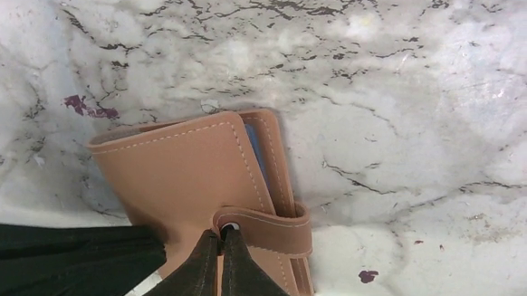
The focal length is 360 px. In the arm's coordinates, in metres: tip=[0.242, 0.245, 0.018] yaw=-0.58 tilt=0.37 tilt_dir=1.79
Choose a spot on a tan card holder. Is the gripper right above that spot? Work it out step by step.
Tan card holder: at (186, 177)
Spot straight below the gripper: (238, 211)
Offset right in the picture ≈ -0.017 m
Offset up in the picture ≈ 0.025 m
Picture right, in the arm's axes = (cos(yaw), sin(yaw)) = (cos(-0.58), sin(-0.58)) = (0.836, -0.548)
Picture up, in the arm's axes = (-sin(yaw), cos(yaw)) = (0.548, 0.836)
Move = offset right · picture right + offset up · picture up = -0.017 · (0.836, -0.548) + 0.025 · (0.548, 0.836) = (-0.001, 0.030) m
Target = tip + move = (0.242, 0.245) + (-0.001, 0.030) = (0.241, 0.275) m
Length of the move = √((-0.001)² + 0.030²) = 0.030 m
Lined up (within 0.02 m)? 0.030 ≥ 0.02, so no
